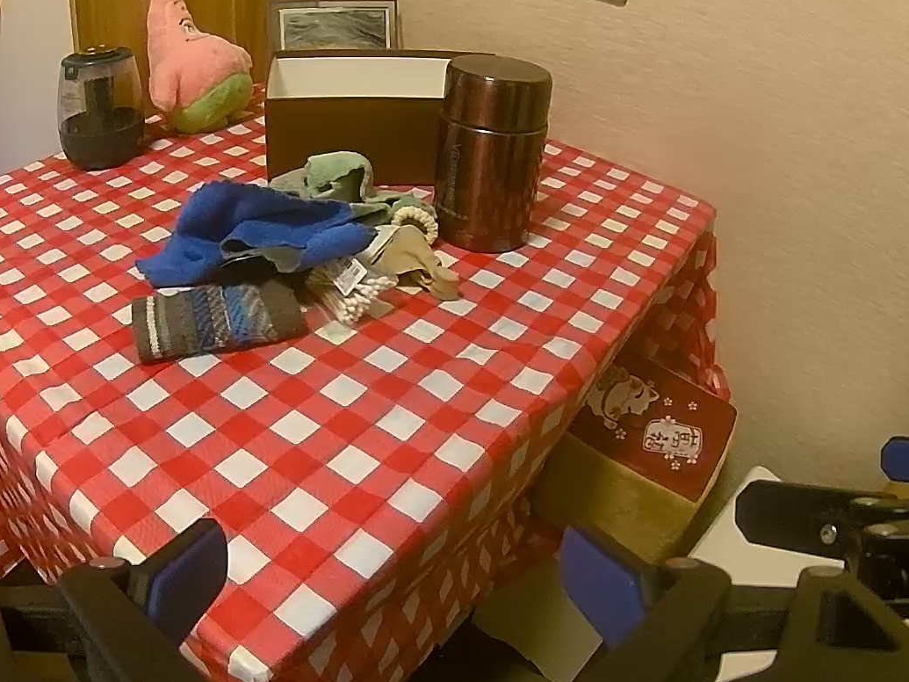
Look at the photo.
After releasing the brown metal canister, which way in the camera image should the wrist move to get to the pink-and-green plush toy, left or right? left
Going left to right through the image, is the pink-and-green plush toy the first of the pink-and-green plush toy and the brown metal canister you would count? yes
